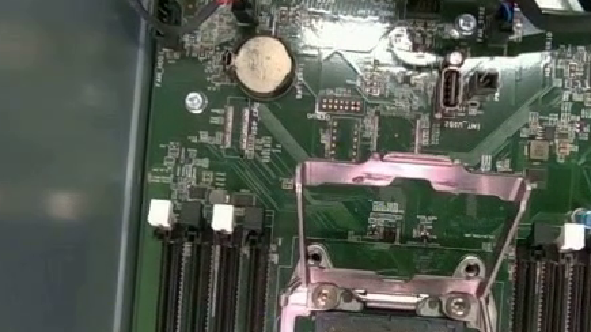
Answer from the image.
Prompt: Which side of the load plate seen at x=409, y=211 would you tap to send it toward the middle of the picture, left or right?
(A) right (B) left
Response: (A)

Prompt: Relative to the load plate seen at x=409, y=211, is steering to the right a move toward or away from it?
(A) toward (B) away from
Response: (A)

